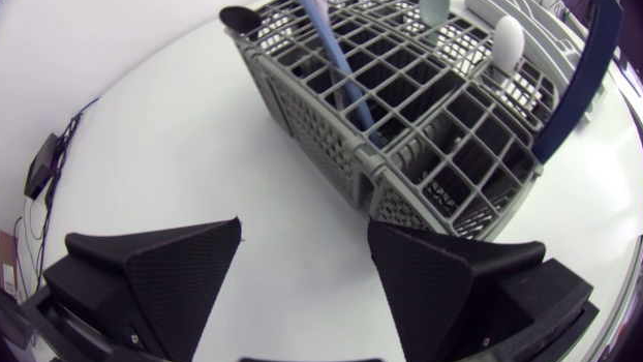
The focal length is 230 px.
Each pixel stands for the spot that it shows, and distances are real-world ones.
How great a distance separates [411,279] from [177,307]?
0.073m

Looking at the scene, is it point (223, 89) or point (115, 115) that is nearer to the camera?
point (223, 89)

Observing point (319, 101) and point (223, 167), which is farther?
point (223, 167)

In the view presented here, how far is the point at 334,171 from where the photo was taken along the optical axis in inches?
7.00

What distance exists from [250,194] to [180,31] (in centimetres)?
45.7

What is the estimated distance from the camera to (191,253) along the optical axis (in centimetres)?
6.4

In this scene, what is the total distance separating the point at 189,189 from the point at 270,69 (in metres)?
0.168

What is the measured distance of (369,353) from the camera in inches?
6.08

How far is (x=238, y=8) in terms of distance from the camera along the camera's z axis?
0.138 m

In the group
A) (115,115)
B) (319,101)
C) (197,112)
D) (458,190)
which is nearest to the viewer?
(319,101)

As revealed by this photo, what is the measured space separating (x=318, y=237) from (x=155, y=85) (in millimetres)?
395

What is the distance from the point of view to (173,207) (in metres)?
0.226

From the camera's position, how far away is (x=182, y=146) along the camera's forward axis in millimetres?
257

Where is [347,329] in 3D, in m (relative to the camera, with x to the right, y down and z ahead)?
(0.023, 0.123, 0.165)

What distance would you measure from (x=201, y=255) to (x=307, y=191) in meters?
0.148

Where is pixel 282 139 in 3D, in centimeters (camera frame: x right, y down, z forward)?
(-4.0, -4.4, 24.0)

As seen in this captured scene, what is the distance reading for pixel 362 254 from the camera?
188mm

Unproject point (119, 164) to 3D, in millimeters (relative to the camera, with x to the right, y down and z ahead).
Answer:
(-315, -18, 265)

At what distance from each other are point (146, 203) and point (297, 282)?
21.1cm

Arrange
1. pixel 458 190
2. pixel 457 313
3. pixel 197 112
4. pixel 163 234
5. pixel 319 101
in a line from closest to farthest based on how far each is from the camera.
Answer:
pixel 457 313, pixel 163 234, pixel 319 101, pixel 458 190, pixel 197 112

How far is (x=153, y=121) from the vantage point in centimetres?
28.6

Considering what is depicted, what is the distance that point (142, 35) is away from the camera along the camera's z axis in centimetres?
33.0

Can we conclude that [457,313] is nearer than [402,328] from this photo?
Yes
